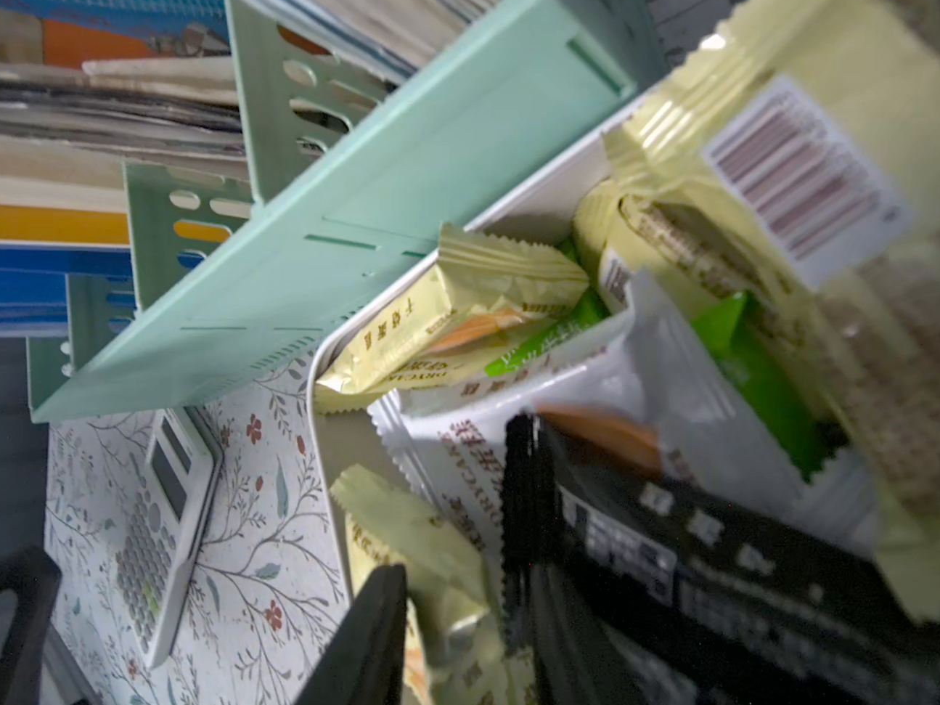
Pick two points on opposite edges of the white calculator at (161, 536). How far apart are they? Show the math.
Actual size ≈ 16.0 cm
Edges: (136, 633), (194, 414)
Apparent size = √((194 − 136)² + (633 − 414)²) = 227 px
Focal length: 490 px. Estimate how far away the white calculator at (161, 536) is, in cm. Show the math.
Distance = focal length × actual size ÷ apparent size = 490 × 16.0 ÷ 227 = 34.5 cm
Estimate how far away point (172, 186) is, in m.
0.185
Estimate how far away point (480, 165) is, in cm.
11.3
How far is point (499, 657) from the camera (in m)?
0.098
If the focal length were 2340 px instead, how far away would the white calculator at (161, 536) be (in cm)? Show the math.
Distance = focal length × actual size ÷ apparent size = 2340 × 16.0 ÷ 227 = 164.9 cm
